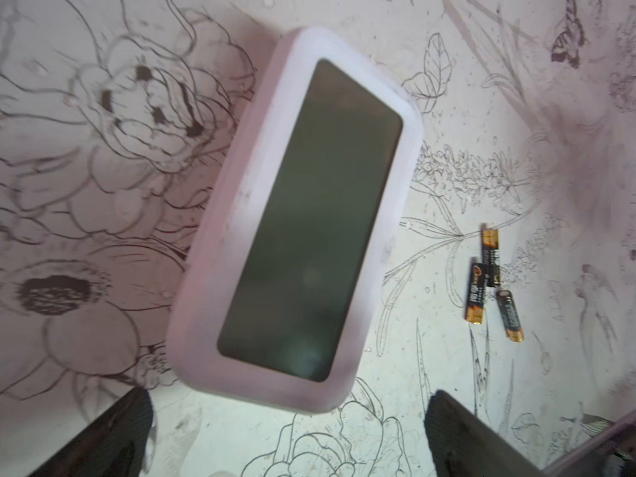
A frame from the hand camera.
The sideways correction needed to align the end effector with the batteries at 475,295 is 143 millimetres right.
The batteries at 475,295 has a depth from the camera of 217 millimetres.
